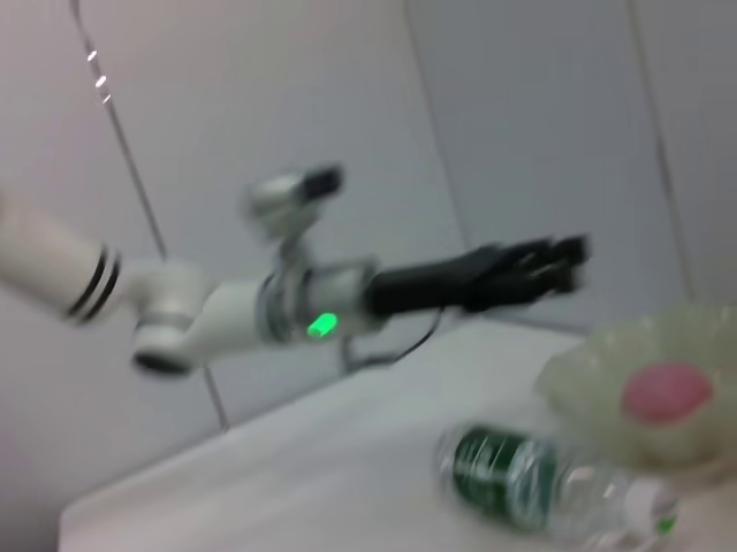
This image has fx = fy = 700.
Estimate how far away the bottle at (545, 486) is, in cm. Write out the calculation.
Actual size ~ 17.0 cm
Edge pixels: (438, 456), (674, 523)
Apparent size = sqrt((674 - 438)**2 + (523 - 456)**2) = 245 px
Distance from the camera = focal length * actual size / apparent size = 700 * 17.0 / 245 = 48.6 cm
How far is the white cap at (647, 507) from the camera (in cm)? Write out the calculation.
Actual size ~ 2.9 cm
Edge pixels: (624, 507), (676, 507)
Apparent size = 676 - 624 = 52 px
Distance from the camera = focal length * actual size / apparent size = 700 * 2.9 / 52 = 39.0 cm
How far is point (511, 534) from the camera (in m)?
0.48
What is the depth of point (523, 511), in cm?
45.8
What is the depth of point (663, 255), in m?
0.67
